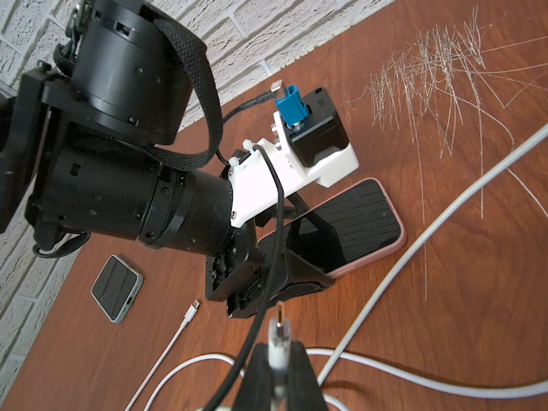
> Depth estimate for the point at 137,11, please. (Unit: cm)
13.4 cm
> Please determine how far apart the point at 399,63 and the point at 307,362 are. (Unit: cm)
34.8 cm
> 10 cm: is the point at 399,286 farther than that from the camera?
Yes
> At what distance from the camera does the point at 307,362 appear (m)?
0.081 m
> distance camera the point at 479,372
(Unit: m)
0.153 m
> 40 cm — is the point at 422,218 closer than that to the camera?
Yes
